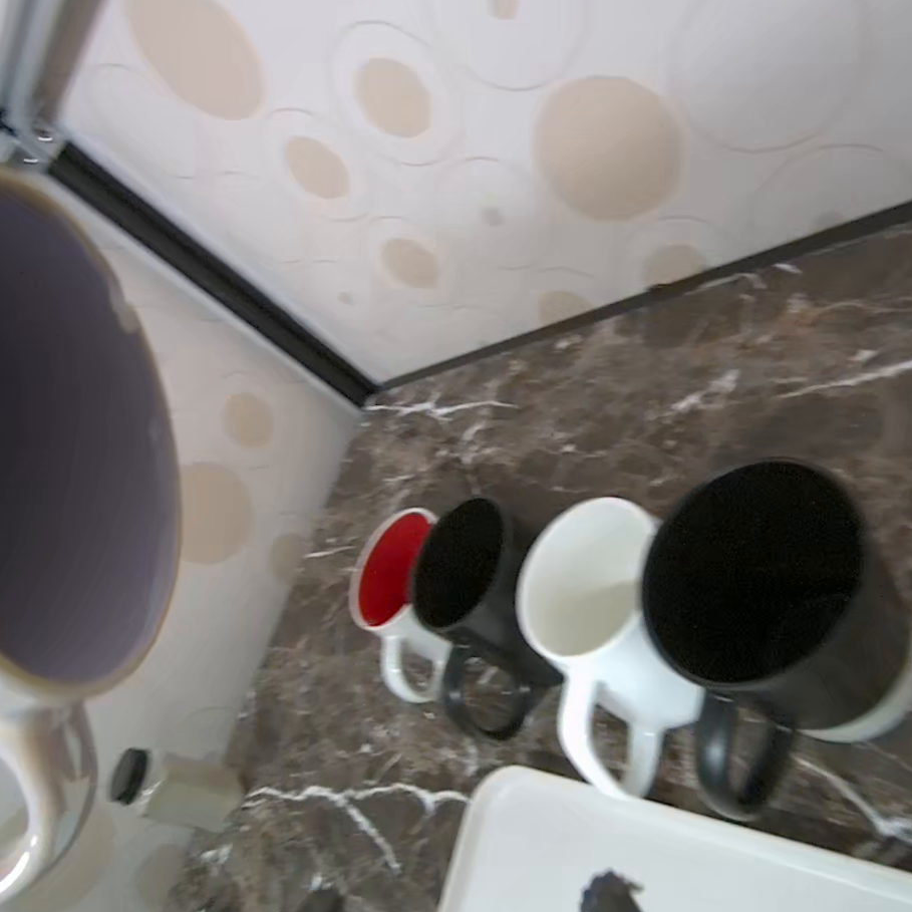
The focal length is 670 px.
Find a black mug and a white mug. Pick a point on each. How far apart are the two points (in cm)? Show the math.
Black mug: pixel (476, 547), depth ≈ 43.0 cm
White mug: pixel (582, 609), depth ≈ 36.9 cm
Difference in the image plane ≈ 6.5 cm
Depth difference = 43.0 − 36.9 = 6.1 cm
Straight-line distance = √(difference in the image plane² + depth difference²) = √(6.5² + 6.1²) = 8.9 cm
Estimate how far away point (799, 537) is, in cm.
28.6
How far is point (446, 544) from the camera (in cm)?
42.4
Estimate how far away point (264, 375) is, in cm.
79.3
